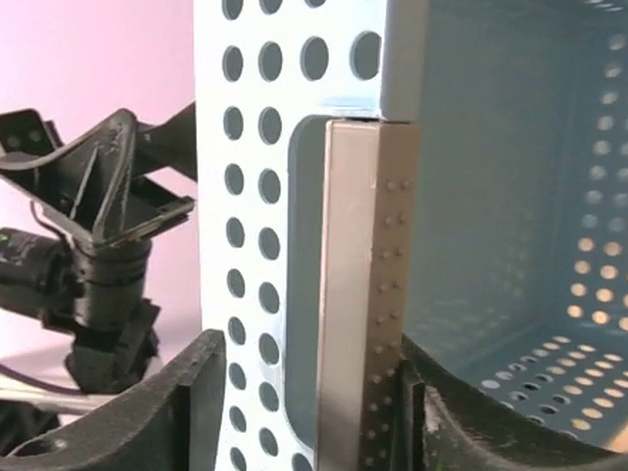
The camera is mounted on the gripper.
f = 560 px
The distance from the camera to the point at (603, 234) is 35.9cm.
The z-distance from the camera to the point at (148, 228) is 38.4cm.
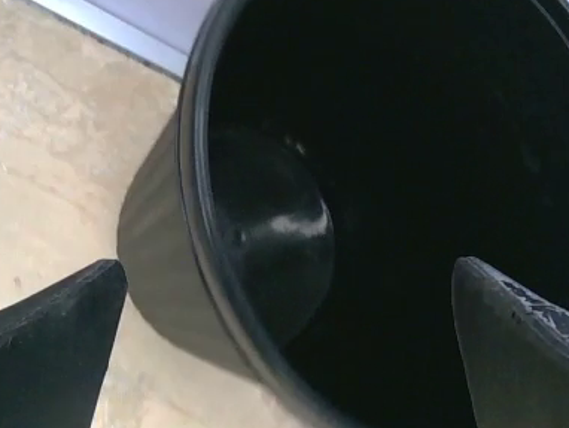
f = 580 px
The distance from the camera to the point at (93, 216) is 42.9cm.
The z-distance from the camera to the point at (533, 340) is 9.3cm.
